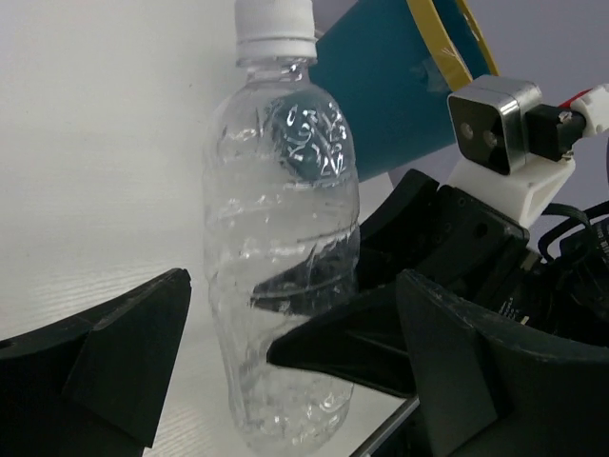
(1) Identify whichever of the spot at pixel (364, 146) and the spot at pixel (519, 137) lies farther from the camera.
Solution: spot at pixel (364, 146)
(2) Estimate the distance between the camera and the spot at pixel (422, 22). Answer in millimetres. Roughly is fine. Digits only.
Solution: 366
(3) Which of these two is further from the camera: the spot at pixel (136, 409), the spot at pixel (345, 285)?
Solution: spot at pixel (345, 285)
